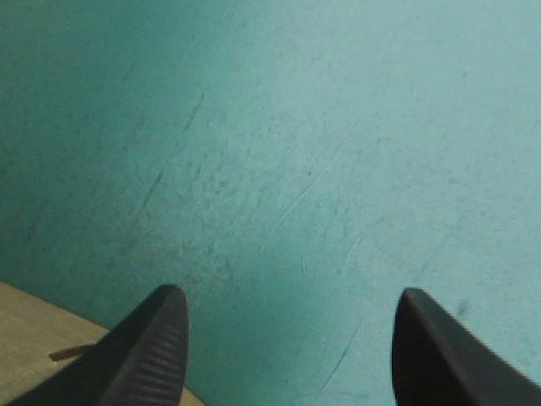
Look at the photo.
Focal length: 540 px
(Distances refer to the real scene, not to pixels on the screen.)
Between point (425, 194) and point (169, 253), how far is it? Answer: 155 millimetres
Distance of point (11, 280) from the lens? Answer: 313 millimetres
Find the distance between point (511, 51) and point (11, 280). Answer: 327 millimetres
